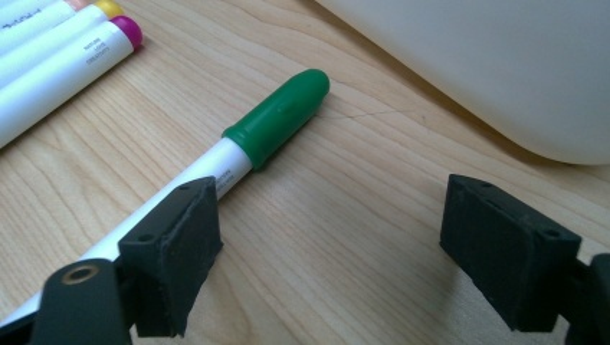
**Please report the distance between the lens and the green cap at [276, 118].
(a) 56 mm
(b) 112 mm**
(b)

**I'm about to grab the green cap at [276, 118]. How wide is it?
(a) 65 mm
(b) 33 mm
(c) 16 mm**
(c)

